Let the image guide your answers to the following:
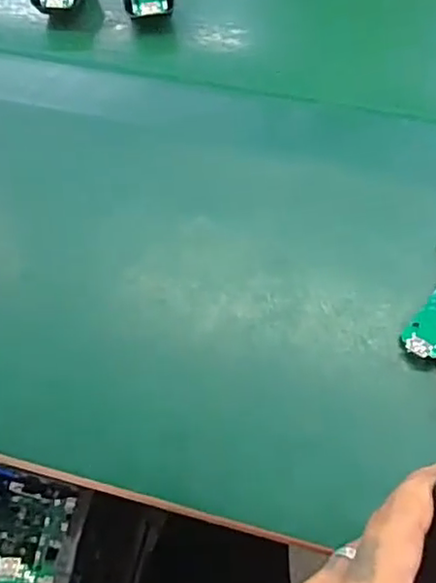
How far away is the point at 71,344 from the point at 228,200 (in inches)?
5.71

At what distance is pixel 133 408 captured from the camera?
0.38 meters

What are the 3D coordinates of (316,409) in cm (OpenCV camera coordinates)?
(5.9, 7.0, 36.3)

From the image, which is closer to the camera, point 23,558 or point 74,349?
point 74,349

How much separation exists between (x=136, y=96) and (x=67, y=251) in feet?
0.46

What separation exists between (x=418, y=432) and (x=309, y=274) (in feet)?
0.38

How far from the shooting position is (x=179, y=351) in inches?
15.15

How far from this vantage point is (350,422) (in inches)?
14.09

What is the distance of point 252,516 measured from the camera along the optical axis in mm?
344

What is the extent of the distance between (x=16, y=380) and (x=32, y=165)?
0.517 ft

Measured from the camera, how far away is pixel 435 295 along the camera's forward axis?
1.240 feet

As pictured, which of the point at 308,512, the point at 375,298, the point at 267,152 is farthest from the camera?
the point at 267,152

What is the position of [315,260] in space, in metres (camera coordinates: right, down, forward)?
(0.064, -0.021, 0.398)

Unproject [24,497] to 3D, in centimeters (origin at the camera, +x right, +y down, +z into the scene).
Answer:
(-14.4, 15.2, 45.5)

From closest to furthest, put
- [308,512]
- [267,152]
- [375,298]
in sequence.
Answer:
[308,512], [375,298], [267,152]

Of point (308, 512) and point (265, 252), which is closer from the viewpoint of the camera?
point (308, 512)

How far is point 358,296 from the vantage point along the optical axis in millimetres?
385

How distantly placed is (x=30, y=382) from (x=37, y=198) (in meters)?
0.13

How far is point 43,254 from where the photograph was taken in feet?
1.36

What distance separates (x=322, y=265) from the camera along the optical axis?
1.302 ft

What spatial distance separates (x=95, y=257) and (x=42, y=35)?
9.24 inches

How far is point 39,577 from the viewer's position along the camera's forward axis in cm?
42.1

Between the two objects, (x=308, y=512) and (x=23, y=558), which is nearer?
(x=308, y=512)
